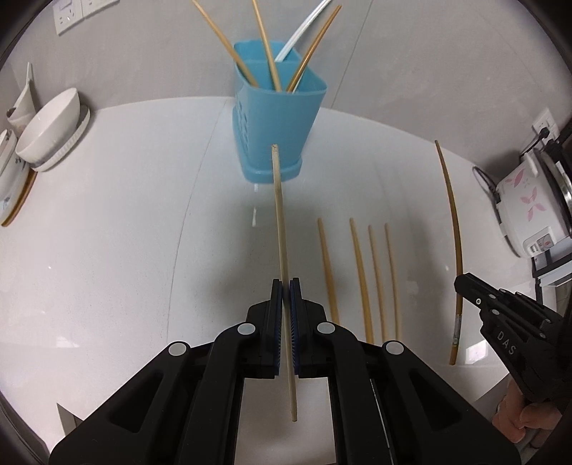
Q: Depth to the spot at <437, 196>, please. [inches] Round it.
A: around 13 inches
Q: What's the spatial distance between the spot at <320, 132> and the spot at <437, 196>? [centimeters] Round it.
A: around 24 centimeters
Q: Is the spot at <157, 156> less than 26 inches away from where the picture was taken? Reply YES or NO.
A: YES
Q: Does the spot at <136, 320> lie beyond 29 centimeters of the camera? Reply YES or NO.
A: NO
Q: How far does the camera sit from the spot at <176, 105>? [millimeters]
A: around 313 millimeters
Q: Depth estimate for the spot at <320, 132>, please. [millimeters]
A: around 329 millimeters
